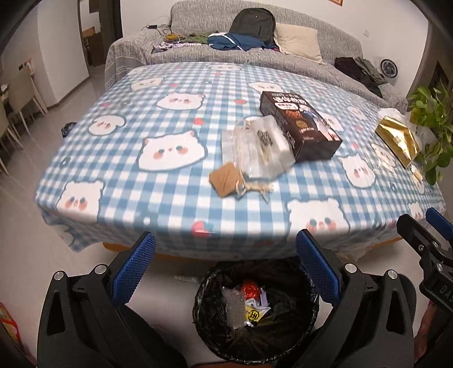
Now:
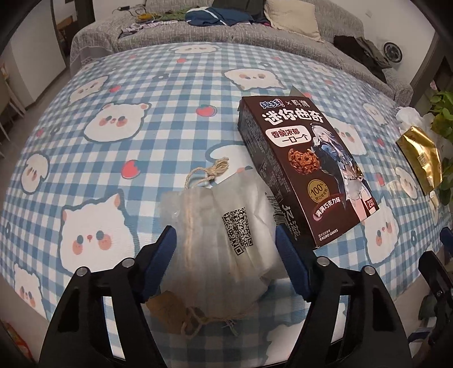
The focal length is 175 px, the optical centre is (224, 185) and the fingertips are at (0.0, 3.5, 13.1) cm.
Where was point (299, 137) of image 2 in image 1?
[292, 107]
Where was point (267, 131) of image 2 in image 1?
[275, 103]
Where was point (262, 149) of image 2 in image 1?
[273, 111]
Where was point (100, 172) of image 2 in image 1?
[177, 122]
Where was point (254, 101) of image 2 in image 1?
[268, 93]
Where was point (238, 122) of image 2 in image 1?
[259, 106]
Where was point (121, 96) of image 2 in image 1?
[181, 89]
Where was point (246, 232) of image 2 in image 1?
[268, 138]
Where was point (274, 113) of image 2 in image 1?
[279, 98]
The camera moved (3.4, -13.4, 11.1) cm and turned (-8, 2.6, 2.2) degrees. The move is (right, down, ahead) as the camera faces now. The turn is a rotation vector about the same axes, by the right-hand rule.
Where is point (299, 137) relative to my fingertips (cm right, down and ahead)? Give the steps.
In image 1: (292, 107)
Lens distortion: too large to triangulate
Depth: about 13.6 cm
Right of the camera: about 6.4 cm
Down from the camera: about -4.2 cm
From the fingertips = (right, down, depth) - fingertips = (6.4, -4.2, 13.6) - (0.0, 3.5, 13.1) = (6.4, -7.7, 0.5) cm
Would the fingertips close on that exact spot? no
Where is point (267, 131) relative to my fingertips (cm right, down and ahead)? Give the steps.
In image 1: (275, 103)
Lens distortion: too large to triangulate
Depth: about 13.6 cm
Right of the camera: about 3.5 cm
Down from the camera: about -4.5 cm
From the fingertips = (right, down, depth) - fingertips = (3.5, -4.5, 13.6) - (0.0, 3.5, 13.1) = (3.5, -8.0, 0.5) cm
Would the fingertips close on that exact spot? no
